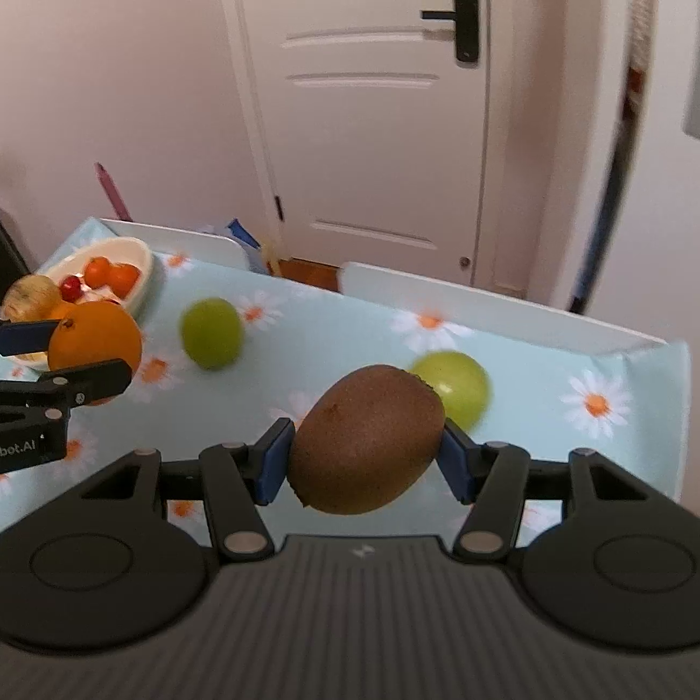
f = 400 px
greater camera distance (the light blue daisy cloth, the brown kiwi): The light blue daisy cloth
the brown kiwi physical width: 4.2 cm
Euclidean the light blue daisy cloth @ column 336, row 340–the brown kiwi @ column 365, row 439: 19.9 cm
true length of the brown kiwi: 5.9 cm
